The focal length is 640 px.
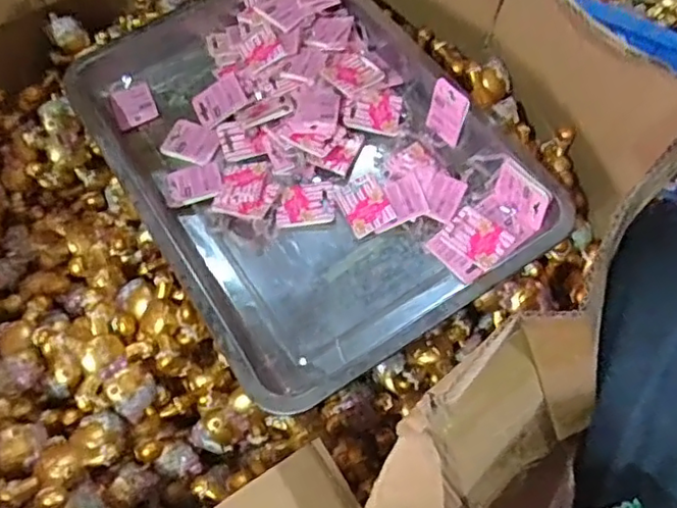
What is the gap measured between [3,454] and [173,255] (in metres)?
0.225

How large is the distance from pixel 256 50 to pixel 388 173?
0.225 m

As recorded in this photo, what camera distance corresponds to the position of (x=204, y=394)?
2.082 feet

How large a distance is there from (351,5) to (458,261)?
1.115ft

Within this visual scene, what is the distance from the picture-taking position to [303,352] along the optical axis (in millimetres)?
578

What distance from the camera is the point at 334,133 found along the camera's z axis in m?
0.668

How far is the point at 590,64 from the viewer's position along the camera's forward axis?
0.593 metres

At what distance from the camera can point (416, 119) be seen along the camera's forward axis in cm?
69.8

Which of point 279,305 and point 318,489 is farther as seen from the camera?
point 279,305

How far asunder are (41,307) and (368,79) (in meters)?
0.412

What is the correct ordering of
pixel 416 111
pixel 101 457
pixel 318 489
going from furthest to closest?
pixel 416 111 → pixel 101 457 → pixel 318 489

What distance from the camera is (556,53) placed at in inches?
25.42

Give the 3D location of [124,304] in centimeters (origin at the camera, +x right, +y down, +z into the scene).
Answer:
(-21.0, 5.0, 64.2)

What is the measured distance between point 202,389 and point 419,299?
0.759 feet

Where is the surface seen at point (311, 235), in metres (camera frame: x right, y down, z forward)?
(-0.026, -0.019, 0.633)

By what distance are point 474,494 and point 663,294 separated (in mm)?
221

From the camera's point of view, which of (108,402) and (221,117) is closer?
(108,402)

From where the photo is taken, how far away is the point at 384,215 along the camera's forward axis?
0.626m

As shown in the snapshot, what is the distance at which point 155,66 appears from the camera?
2.511 ft

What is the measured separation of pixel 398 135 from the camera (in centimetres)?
67.6

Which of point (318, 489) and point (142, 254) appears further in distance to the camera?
point (142, 254)

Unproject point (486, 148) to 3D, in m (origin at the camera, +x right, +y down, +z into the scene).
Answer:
(0.151, -0.107, 0.641)

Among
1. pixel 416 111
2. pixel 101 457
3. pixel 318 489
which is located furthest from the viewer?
pixel 416 111
